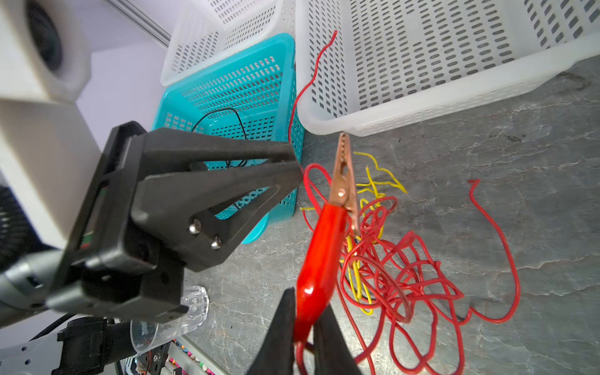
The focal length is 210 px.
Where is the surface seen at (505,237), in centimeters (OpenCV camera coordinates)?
(19.4, 5.2, 20.2)

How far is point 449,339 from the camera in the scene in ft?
0.675

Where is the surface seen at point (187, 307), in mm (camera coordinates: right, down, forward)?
(-68, 69, 122)

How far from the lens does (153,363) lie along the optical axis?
40.1 centimetres

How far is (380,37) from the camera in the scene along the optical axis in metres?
0.322

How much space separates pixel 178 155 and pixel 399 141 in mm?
254

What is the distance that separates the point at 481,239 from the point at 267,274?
275 millimetres

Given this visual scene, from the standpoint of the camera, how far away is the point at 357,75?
32.6 cm

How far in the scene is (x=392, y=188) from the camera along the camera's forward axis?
26.5 centimetres

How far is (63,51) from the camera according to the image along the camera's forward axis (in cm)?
7.6

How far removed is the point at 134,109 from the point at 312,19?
0.678 meters

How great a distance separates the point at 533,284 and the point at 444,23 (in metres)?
0.293

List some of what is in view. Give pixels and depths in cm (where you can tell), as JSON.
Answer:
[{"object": "clip", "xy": [324, 240], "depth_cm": 7.9}, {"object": "black wire", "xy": [216, 110]}, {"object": "white basket", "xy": [422, 116]}]

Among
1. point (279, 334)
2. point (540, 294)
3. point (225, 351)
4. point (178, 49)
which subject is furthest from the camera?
point (178, 49)

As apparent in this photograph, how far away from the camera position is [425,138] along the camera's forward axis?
0.852 ft

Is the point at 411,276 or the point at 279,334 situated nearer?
the point at 279,334

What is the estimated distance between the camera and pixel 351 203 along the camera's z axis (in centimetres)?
9.0

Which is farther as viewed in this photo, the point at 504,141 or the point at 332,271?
the point at 504,141
